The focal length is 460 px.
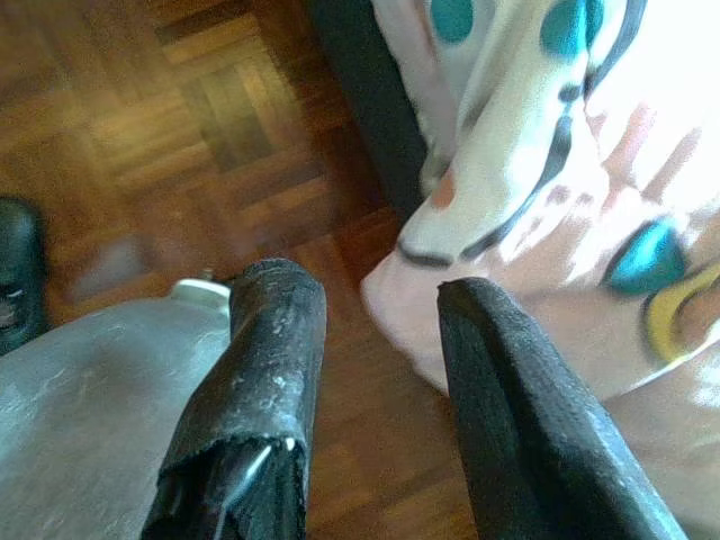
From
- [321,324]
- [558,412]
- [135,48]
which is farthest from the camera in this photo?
[135,48]

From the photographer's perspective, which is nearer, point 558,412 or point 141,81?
point 558,412

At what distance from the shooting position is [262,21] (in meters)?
0.625

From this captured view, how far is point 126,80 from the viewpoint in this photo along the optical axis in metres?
0.606

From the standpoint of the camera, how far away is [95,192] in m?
0.619

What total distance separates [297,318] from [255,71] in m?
0.640

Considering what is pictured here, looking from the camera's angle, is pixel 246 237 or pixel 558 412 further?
pixel 246 237

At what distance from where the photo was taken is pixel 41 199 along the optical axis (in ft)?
2.007

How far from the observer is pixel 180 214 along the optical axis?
0.640 meters

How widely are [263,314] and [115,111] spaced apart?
0.658 metres

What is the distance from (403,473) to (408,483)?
0.025 m

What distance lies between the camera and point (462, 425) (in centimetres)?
8.6

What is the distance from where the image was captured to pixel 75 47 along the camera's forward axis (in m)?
0.592

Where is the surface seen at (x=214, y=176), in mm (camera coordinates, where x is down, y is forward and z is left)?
(-127, 641, 201)

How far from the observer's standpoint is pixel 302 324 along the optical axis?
7.0cm

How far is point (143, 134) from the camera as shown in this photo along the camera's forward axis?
618 millimetres

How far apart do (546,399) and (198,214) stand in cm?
64.2

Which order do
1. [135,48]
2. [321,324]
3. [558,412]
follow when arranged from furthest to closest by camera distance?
[135,48], [321,324], [558,412]

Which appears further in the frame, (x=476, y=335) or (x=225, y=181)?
(x=225, y=181)

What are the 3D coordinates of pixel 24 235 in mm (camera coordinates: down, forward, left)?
(-39, 594, 437)

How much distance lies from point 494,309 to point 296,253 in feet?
1.989

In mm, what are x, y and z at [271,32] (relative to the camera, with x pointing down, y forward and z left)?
(-326, 628, 118)

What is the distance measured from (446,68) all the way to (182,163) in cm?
45.9
